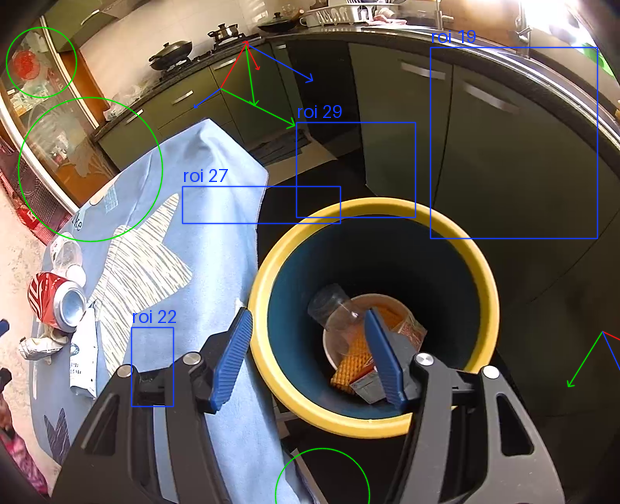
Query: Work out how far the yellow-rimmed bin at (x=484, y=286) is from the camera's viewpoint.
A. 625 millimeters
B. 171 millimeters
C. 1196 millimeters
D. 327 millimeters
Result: B.
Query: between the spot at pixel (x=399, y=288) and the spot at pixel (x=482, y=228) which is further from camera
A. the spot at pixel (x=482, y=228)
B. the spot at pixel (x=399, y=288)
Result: A.
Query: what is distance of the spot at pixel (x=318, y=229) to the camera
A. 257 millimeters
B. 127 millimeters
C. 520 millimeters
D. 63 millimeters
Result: A.
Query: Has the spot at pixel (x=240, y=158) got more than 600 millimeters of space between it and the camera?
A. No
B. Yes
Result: A.
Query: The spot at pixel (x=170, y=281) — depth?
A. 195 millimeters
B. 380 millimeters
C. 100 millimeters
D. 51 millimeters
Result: A.
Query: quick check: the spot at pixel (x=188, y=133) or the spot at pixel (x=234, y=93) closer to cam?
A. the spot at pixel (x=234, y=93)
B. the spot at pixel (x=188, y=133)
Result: B.
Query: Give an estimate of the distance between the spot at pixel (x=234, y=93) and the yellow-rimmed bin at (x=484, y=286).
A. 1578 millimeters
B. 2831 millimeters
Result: A.
